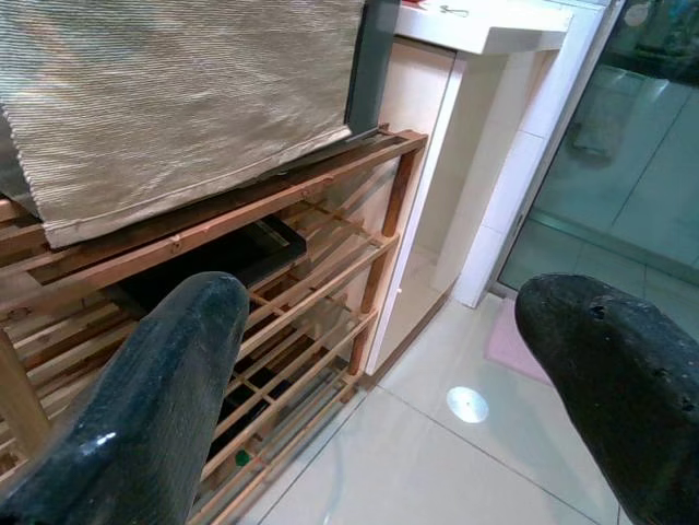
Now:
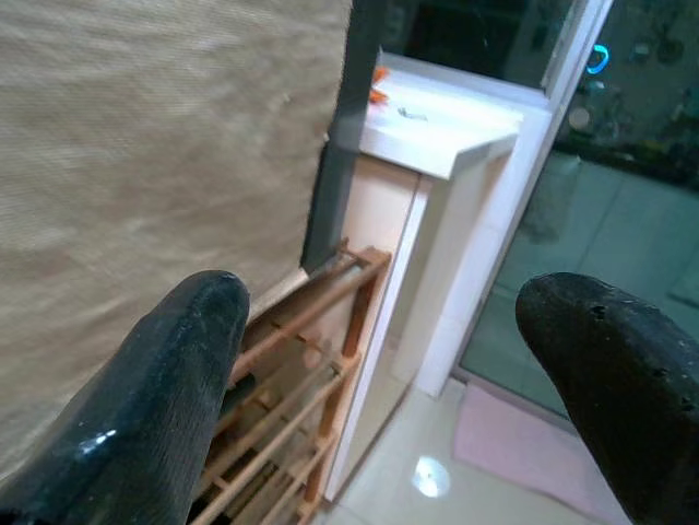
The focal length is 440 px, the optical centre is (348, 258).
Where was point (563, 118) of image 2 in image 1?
[617, 16]
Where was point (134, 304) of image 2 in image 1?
[217, 100]
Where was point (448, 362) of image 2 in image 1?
[485, 273]
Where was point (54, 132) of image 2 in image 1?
out of view
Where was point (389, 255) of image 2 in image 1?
[425, 136]
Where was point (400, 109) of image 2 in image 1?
[442, 6]
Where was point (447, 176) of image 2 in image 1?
[481, 53]
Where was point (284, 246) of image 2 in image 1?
[330, 95]
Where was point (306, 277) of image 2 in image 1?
[349, 134]
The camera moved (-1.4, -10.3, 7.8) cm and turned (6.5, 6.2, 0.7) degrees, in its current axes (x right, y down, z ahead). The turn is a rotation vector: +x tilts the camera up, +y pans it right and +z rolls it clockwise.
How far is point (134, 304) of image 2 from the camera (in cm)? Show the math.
Match in image 1: (217, 100)
Lens distortion: small
Corrected for the turn = (217, 100) rotated by (-6.5, -6.2, -0.7) degrees = (167, 151)
Shift in y = 151 - 304 = -153 px
Pixels from centre = 151 - 258 = -107 px
Depth = (focal length * move down - pixels from centre * move ahead) / shift = (440 * (-10.3) - (-107) * 7.8) / (-153) = (-4532 - (-834.6)) / (-153) = -3697.4 / (-153) = 24.2 cm
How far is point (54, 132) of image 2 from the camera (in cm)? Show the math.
Match in image 1: out of view, so can't triangulate
Estimated depth: about 17.5 cm
